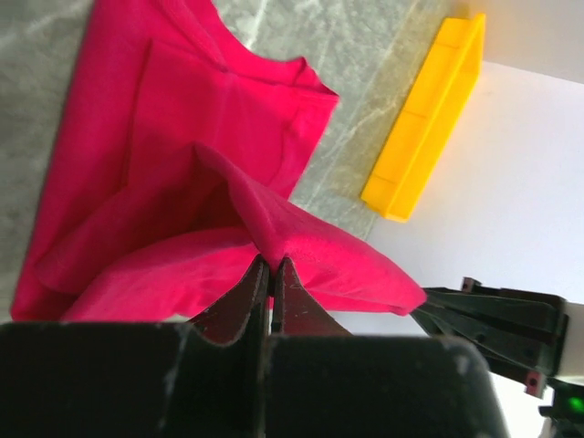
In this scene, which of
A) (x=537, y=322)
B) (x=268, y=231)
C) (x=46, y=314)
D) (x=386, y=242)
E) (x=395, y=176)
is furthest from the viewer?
(x=386, y=242)

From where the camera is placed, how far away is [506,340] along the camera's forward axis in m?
0.276

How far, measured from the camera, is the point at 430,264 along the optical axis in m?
0.839

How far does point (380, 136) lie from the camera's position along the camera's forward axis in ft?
2.002

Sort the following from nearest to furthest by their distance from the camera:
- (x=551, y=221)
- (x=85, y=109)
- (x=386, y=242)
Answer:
(x=85, y=109) < (x=551, y=221) < (x=386, y=242)

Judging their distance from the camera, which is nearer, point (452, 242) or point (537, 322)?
point (537, 322)

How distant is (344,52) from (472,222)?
56.6 cm

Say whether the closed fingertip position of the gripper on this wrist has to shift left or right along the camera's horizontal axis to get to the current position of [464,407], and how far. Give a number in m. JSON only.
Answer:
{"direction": "right", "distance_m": 0.020}

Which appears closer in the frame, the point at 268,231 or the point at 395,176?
the point at 268,231

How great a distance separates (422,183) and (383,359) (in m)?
0.847

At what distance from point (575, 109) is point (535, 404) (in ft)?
1.927

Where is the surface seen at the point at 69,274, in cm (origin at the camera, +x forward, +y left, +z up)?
(20.9, 13.1, -3.1)

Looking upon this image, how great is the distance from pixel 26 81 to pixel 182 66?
86mm

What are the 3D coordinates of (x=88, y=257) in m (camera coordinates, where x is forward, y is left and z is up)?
(0.209, 0.120, -0.022)

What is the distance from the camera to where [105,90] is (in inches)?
7.59

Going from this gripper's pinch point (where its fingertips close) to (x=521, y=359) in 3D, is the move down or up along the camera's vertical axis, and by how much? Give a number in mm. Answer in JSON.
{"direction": "down", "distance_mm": 87}

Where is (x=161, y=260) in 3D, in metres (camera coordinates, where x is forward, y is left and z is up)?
(0.185, 0.067, -0.020)

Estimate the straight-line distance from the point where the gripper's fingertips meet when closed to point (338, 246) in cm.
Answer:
4.6

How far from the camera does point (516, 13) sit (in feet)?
1.855

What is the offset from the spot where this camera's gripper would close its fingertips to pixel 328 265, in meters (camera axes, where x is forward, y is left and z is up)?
(0.030, -0.025, -0.005)

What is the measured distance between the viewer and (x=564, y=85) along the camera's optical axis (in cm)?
71.6

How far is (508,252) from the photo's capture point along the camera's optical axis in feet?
2.504

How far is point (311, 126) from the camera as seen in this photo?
1.203ft

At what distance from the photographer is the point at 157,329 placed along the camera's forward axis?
3.4 centimetres

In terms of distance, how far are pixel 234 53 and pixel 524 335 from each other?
1.006ft

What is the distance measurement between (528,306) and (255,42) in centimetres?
29.7

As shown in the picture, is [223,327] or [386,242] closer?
[223,327]
